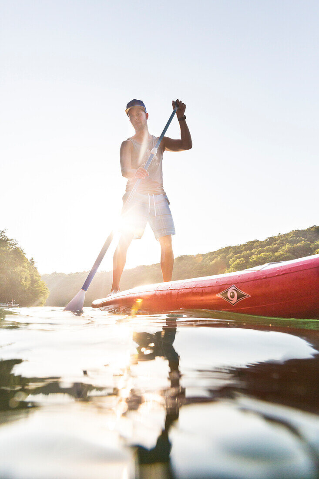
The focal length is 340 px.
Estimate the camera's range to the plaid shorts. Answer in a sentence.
I'd say 3.18 metres.
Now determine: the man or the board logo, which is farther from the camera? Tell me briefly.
The man.
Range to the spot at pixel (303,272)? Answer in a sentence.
It's about 1.76 metres away.
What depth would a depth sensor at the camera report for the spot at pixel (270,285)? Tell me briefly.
1.85 metres or so.
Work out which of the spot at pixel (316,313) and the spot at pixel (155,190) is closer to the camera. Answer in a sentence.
The spot at pixel (316,313) is nearer the lens.
